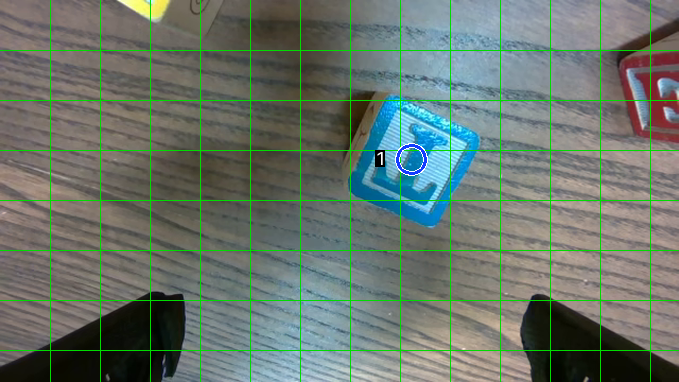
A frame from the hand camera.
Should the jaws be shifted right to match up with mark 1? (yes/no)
Yes
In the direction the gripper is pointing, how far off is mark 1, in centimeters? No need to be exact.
2 cm
